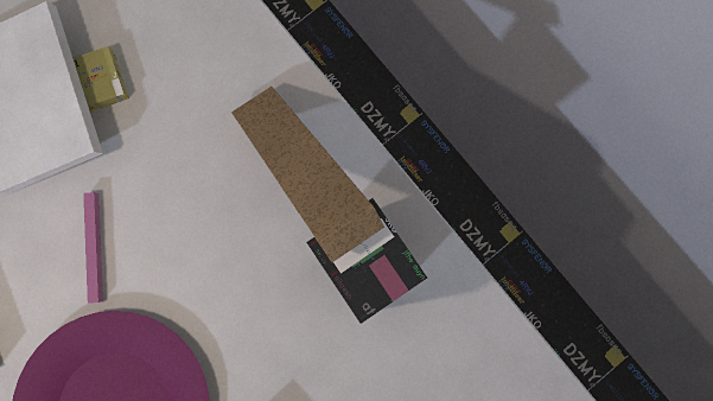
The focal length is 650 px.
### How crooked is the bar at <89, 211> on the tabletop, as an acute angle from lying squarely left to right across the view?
85°.

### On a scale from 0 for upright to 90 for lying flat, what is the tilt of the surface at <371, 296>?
90°.

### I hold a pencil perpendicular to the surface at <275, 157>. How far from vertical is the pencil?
44°.

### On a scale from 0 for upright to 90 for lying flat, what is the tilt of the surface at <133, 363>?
90°.

